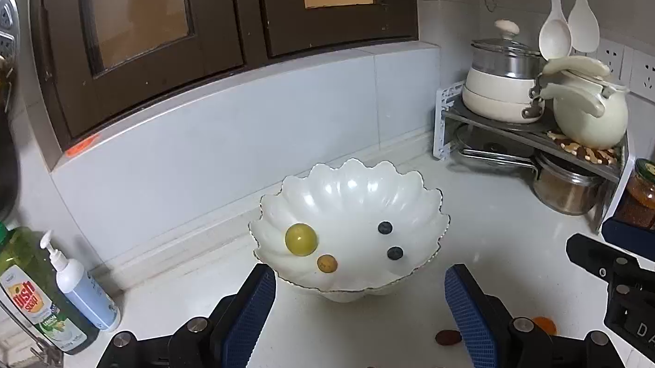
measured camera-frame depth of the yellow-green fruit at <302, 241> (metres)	0.397
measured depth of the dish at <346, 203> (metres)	0.501
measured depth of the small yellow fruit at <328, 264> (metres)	0.376
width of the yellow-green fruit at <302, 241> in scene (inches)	1.9
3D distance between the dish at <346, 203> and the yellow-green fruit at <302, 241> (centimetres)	12.9
